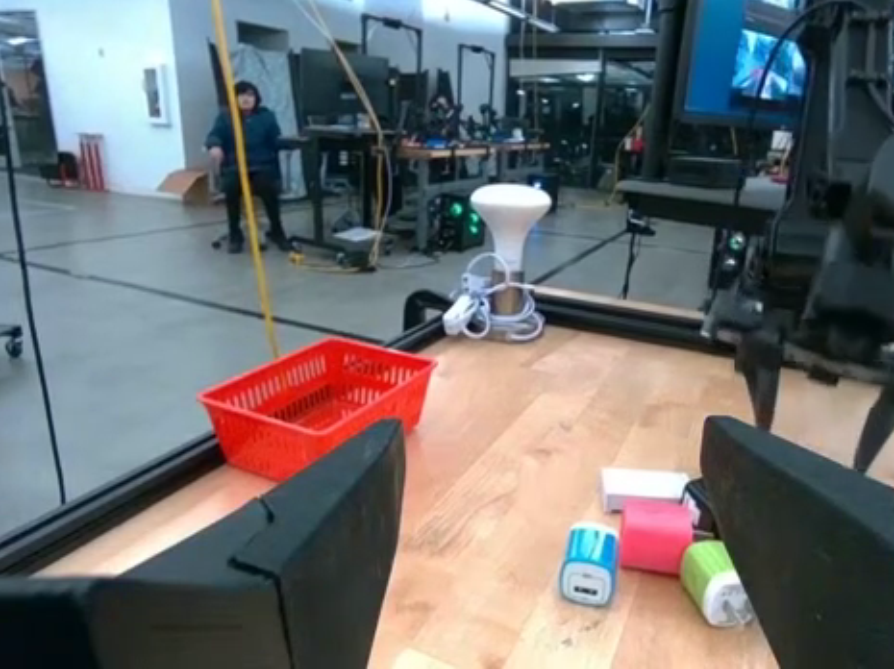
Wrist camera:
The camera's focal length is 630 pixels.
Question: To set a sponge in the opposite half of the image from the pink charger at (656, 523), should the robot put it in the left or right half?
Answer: left

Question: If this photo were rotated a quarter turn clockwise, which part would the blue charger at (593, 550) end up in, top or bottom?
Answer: bottom

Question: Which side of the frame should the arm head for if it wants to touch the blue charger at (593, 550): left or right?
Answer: right

